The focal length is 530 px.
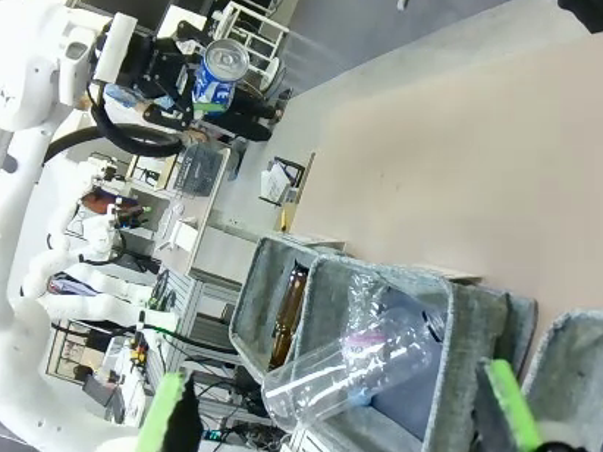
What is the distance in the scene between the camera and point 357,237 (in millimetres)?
862

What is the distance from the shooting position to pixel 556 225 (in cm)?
49.4

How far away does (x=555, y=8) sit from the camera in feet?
5.907

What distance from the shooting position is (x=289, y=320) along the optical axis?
0.904m

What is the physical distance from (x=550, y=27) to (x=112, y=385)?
312.1cm

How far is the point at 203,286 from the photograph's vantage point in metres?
2.361

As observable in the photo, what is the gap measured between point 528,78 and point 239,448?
2453 millimetres

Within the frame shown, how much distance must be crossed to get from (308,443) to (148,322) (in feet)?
5.062

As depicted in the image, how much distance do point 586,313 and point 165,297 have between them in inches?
96.80

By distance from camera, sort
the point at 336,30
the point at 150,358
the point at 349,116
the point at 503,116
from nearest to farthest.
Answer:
the point at 503,116
the point at 349,116
the point at 150,358
the point at 336,30

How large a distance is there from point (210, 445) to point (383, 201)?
2.118m

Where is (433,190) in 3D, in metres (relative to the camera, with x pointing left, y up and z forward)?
(-0.181, 0.050, 0.713)

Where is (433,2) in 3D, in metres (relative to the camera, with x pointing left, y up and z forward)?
(-0.729, 1.256, 2.730)

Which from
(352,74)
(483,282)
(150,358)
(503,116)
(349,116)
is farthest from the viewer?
(352,74)

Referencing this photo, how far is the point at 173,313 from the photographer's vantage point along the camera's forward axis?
2.371m

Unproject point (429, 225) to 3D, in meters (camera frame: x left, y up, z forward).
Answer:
(-0.171, 0.001, 0.696)

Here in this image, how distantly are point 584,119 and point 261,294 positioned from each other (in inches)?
27.13

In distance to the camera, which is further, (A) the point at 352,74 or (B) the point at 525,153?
(A) the point at 352,74

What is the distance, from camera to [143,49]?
23.59 inches

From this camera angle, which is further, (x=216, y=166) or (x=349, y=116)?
(x=216, y=166)

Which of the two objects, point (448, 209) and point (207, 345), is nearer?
point (448, 209)

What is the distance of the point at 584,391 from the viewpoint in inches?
15.19

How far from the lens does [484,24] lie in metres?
2.212
